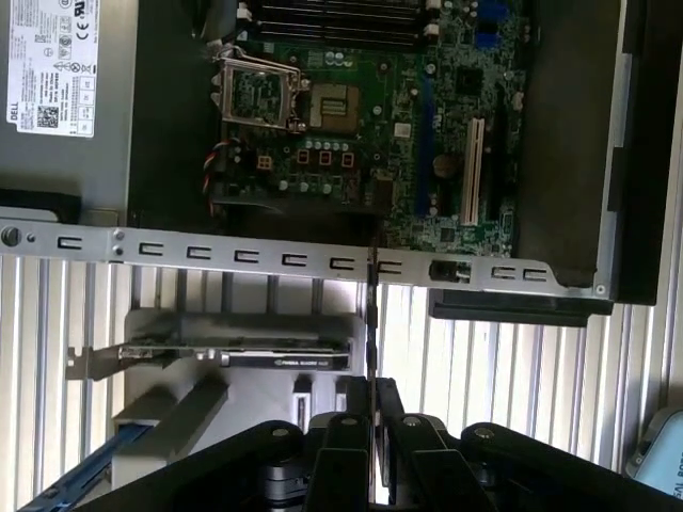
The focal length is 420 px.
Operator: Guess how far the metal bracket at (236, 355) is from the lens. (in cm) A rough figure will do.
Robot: 29
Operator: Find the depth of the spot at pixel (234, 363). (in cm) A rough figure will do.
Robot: 29
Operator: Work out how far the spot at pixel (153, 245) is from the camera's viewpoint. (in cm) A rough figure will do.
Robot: 19
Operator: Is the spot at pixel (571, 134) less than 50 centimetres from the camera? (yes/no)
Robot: Yes.
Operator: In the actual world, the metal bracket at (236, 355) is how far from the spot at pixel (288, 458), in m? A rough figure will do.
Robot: 0.19
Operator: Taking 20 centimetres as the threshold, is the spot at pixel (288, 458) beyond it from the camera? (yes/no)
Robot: No.
